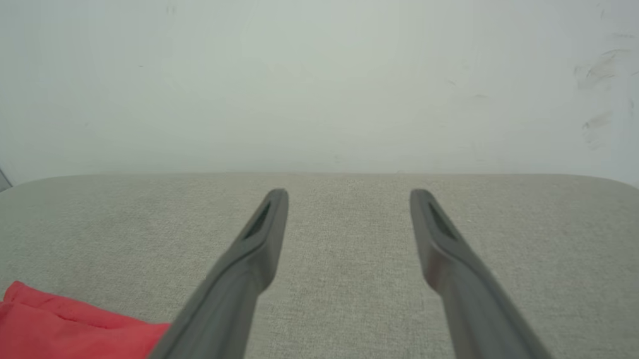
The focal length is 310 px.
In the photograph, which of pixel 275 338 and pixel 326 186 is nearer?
pixel 275 338

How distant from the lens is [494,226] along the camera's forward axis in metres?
0.328

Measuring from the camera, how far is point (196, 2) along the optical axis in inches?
21.91

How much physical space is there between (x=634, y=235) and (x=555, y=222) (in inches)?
3.12

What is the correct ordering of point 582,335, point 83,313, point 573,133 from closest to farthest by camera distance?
point 582,335 → point 83,313 → point 573,133

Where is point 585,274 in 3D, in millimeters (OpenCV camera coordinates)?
(246, 88, 259)

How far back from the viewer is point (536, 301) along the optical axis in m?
0.242

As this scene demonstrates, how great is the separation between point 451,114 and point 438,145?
0.212ft

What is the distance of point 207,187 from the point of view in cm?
49.9

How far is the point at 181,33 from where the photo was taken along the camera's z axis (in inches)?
23.30

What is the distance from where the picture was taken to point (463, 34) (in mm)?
487

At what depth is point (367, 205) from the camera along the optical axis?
0.393 metres

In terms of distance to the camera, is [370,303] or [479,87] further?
[479,87]

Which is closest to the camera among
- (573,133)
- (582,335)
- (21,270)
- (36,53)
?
(582,335)

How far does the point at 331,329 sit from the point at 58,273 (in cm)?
31.6

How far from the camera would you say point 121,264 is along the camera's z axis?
1.147 ft

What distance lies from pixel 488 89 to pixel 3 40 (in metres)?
1.019

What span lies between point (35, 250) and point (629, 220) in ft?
2.358

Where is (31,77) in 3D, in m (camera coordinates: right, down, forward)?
(-0.656, -0.233, 0.724)

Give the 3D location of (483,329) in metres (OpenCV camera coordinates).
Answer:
(0.034, 0.031, 0.060)

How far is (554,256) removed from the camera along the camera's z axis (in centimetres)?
28.1

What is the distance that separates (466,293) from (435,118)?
54.8 centimetres
